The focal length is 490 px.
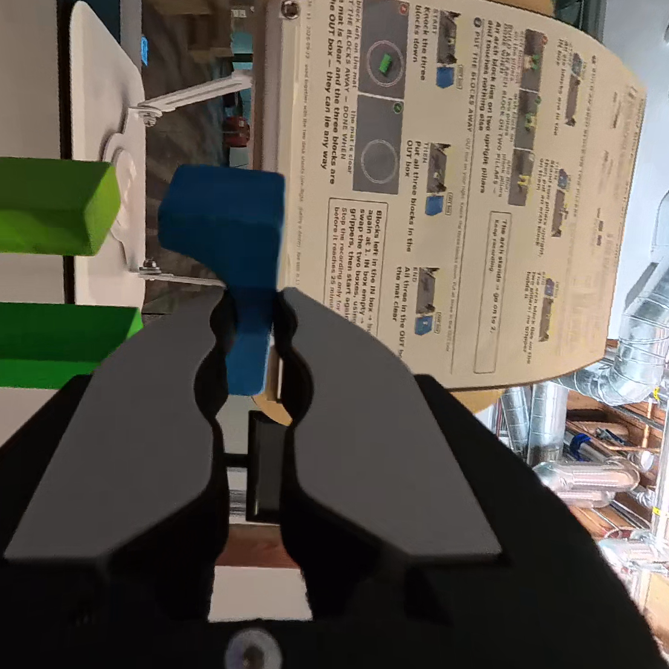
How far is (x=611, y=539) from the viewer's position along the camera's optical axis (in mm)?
2878

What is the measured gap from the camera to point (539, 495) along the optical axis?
7.8 cm

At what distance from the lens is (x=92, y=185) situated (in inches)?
4.83

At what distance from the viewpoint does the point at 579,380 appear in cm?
298.8

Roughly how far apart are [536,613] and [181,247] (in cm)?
9.5

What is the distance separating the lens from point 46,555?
60mm

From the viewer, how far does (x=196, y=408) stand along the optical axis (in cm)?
8.5

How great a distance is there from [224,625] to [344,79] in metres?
0.331

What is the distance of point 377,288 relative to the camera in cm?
35.8

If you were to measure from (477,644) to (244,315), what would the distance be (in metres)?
0.089

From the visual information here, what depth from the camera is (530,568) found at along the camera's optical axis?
0.068 meters

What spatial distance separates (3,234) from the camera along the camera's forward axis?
115 mm

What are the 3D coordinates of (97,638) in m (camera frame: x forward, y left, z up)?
(0.049, 0.025, -0.032)

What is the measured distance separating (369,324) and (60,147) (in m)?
0.238

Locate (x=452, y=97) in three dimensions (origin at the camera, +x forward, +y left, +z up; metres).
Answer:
(0.359, -0.081, 0.169)

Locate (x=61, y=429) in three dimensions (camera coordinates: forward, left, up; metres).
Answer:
(0.077, 0.047, -0.016)
